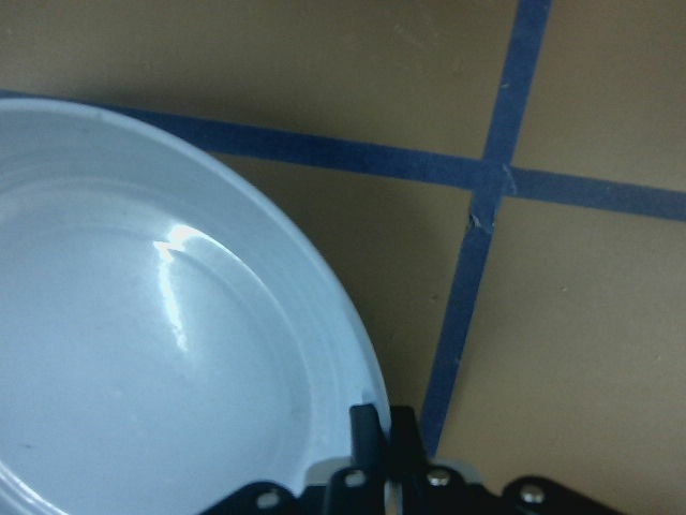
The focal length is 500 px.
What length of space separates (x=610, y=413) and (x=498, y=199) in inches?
3.98

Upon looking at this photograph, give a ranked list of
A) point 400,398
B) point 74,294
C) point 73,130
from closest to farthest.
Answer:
1. point 73,130
2. point 74,294
3. point 400,398

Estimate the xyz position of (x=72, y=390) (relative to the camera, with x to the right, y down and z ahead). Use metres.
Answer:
(-0.098, 0.048, 0.179)

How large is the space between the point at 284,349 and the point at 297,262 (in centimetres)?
3.3

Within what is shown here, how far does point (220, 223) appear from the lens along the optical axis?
0.16 metres

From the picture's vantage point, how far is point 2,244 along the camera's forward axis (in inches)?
6.36

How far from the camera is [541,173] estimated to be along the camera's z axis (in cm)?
16.6

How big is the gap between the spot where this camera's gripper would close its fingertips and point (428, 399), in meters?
0.04

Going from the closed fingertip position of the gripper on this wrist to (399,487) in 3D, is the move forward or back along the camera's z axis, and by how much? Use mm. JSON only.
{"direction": "back", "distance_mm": 40}

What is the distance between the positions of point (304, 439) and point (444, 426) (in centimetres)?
5.6

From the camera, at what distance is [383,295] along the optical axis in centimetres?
18.0

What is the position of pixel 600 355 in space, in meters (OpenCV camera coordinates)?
(0.096, 0.037, 0.188)

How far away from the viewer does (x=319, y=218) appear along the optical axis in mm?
170

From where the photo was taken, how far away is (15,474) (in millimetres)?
187

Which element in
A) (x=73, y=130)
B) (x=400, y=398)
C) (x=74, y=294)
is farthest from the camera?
(x=400, y=398)

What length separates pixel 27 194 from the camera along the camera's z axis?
6.20 inches

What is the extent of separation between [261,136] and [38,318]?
9.9 cm

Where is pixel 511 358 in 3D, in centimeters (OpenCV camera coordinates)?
(6.3, 3.8, 18.8)

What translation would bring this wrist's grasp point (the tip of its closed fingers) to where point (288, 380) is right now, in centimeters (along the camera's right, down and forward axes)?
(-3.2, -1.4, 1.9)

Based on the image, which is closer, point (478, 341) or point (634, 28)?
point (634, 28)

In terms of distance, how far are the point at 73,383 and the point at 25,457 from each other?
3.8cm

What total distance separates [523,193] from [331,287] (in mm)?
72

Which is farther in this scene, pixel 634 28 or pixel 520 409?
pixel 520 409

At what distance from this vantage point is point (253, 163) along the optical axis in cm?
16.4

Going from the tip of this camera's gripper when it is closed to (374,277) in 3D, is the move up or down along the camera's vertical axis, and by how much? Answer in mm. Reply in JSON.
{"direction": "up", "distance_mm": 51}

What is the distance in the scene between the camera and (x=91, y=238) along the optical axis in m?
0.16
